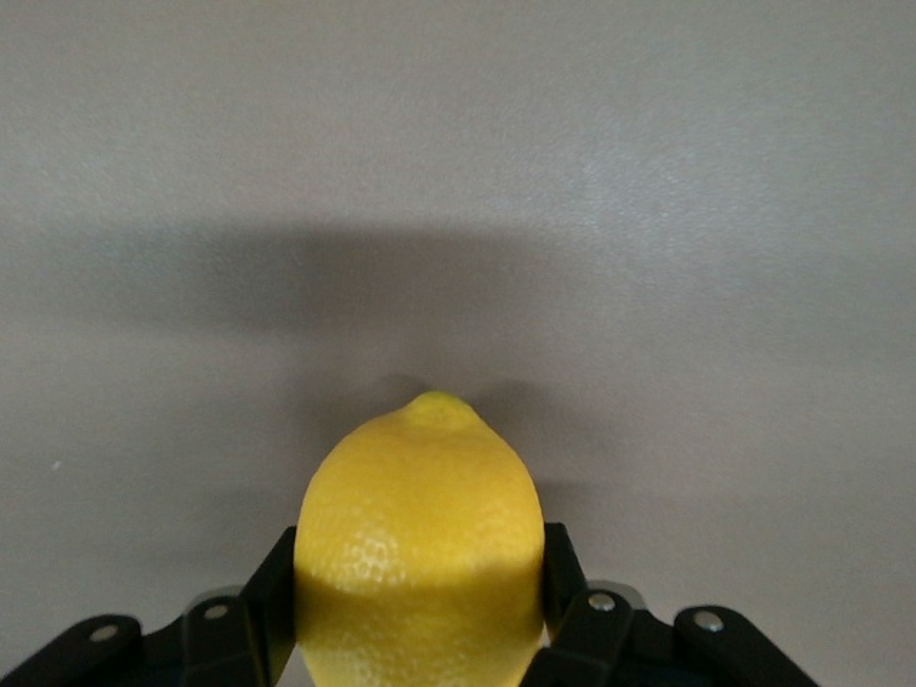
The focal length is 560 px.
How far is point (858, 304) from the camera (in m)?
0.161
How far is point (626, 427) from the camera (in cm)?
17.2
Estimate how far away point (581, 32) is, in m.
0.151
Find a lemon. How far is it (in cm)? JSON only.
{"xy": [421, 530], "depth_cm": 11.7}
